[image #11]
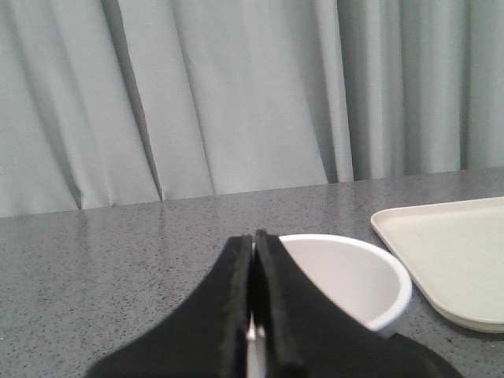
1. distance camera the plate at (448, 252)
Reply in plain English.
Seen from the camera, the plate at (448, 252) lies at a depth of 36.5 cm.
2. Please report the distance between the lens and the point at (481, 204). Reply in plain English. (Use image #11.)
The point at (481, 204) appears at a camera distance of 44.9 cm.
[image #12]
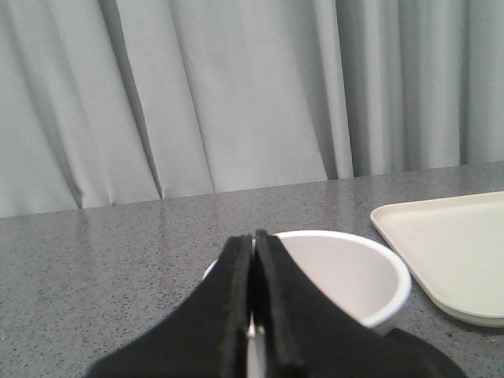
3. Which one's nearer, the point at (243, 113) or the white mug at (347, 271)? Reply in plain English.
Of the two, the point at (243, 113) and the white mug at (347, 271), the one nearest the camera is the white mug at (347, 271).
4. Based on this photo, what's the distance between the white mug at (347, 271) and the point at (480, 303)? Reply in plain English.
The distance separating the white mug at (347, 271) and the point at (480, 303) is roughly 13.3 cm.
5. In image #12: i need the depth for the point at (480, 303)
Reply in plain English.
From the lens, the point at (480, 303) is about 27.8 cm away.
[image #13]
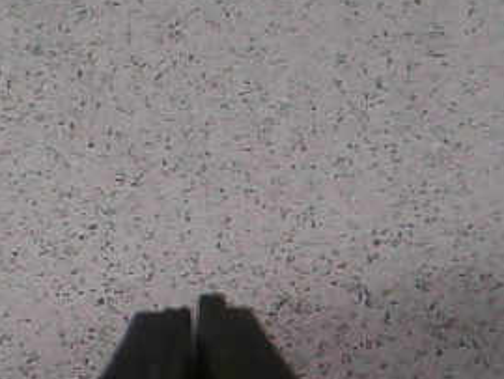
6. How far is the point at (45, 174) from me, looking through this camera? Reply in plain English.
In camera coordinates, the point at (45, 174) has a depth of 36.6 cm.
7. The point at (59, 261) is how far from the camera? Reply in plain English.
Relative to the camera, the point at (59, 261) sits at a depth of 35.1 cm.
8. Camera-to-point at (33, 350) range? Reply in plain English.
From the viewpoint of this photo, the point at (33, 350) is 34.0 cm away.
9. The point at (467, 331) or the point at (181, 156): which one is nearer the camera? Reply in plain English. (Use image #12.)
In the comparison between the point at (467, 331) and the point at (181, 156), the closer to the camera is the point at (467, 331).
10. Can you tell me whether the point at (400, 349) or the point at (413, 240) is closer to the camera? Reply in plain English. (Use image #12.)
Weighing the point at (400, 349) against the point at (413, 240) for camera distance, the nearer is the point at (400, 349).
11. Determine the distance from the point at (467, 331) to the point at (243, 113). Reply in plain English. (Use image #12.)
A straight line from the point at (467, 331) to the point at (243, 113) would be 45.0 cm long.
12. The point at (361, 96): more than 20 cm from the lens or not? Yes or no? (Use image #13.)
yes
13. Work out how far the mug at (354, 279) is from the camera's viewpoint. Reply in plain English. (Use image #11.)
The scene depth at the mug at (354, 279) is 21.2 cm.
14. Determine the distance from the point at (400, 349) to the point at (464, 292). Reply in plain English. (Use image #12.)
Measured point to point, the point at (400, 349) and the point at (464, 292) are 27.7 cm apart.
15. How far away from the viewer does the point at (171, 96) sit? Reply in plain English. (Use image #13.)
The point at (171, 96) appears at a camera distance of 36.9 cm.
